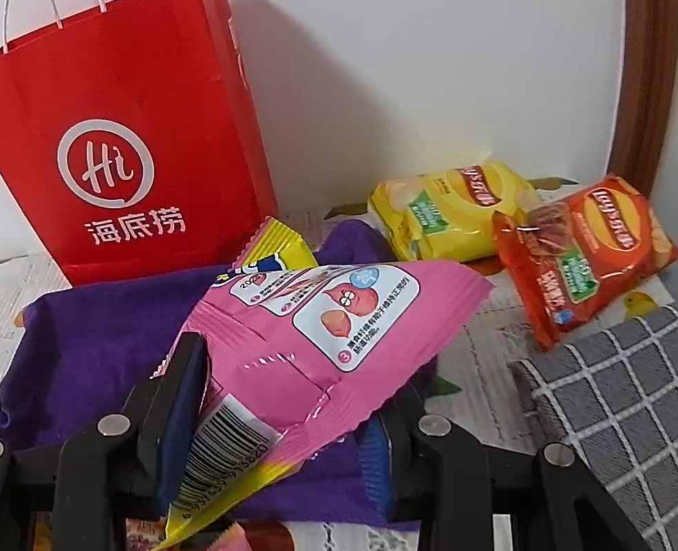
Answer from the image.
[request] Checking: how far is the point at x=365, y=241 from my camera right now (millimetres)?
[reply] Approx. 375 millimetres
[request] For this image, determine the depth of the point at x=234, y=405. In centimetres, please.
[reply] Approx. 9.6 centimetres
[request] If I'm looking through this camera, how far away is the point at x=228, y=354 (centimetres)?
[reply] Approx. 10.4 centimetres
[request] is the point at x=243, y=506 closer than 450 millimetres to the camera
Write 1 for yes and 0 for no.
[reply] 1
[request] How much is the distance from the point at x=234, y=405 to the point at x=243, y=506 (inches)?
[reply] Approx. 6.9 inches
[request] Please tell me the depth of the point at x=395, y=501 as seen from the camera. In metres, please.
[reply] Approx. 0.068 metres
